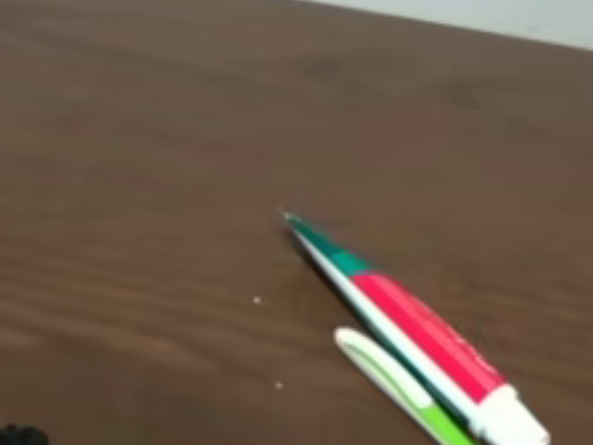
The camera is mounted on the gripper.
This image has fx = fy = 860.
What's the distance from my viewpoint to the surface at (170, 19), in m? ~0.562 m
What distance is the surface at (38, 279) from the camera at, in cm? ~36.3 cm
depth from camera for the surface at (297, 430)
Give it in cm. ~31.1 cm
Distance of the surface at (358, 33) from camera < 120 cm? yes
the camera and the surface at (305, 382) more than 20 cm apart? yes
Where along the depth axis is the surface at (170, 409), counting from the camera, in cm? ~31.4 cm
